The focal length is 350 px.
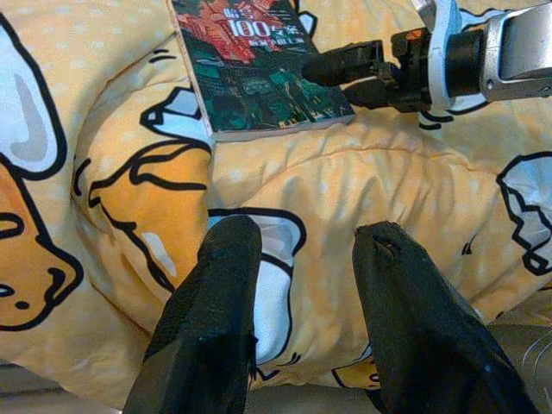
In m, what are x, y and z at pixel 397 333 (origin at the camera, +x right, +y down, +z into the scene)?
(0.024, 0.025, 0.070)

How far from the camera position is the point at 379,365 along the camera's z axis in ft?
0.267

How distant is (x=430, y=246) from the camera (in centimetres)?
31.1

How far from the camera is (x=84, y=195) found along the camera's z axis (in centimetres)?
25.8

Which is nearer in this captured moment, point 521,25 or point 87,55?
point 521,25

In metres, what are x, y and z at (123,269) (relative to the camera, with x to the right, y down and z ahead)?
(-0.125, 0.050, 0.282)

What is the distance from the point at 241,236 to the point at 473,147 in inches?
12.51

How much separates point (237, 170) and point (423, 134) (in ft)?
0.589

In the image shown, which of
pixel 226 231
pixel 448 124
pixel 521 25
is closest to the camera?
pixel 226 231

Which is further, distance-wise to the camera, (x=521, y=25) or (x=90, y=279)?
(x=90, y=279)

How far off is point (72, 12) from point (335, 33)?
10.31 inches

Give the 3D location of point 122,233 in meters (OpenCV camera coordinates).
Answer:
(-0.112, 0.018, 0.250)

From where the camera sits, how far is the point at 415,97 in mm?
278

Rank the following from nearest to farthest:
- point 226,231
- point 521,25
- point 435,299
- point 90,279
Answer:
1. point 435,299
2. point 226,231
3. point 521,25
4. point 90,279

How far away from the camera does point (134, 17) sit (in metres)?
0.317

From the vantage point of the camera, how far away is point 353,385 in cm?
52.5

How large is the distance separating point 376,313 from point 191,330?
4.4 cm

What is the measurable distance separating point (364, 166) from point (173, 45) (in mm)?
215

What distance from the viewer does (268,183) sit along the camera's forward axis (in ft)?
0.917

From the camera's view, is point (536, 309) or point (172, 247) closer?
point (172, 247)

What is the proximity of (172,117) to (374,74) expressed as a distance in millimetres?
167

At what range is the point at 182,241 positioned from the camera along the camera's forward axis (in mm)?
239

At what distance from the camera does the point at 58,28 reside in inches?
11.51
